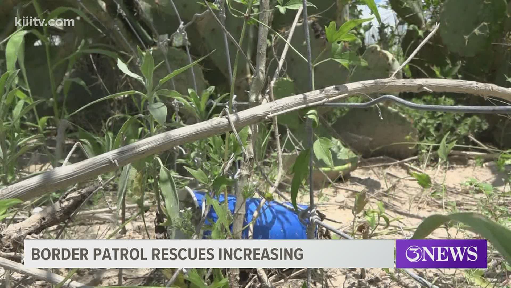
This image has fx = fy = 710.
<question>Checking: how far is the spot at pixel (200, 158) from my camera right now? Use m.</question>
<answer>Looks like 1.41 m.</answer>
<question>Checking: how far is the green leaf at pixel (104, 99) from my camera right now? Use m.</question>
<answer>Looks like 1.22 m.</answer>
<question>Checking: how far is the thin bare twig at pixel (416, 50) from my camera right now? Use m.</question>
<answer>Looks like 1.31 m.</answer>
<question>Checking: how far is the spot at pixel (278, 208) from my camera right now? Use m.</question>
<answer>Looks like 1.47 m.</answer>
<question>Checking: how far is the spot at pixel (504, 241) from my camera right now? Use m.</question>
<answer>Looks like 0.97 m.</answer>
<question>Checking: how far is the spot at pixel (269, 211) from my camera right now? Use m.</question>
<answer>Looks like 1.44 m.</answer>
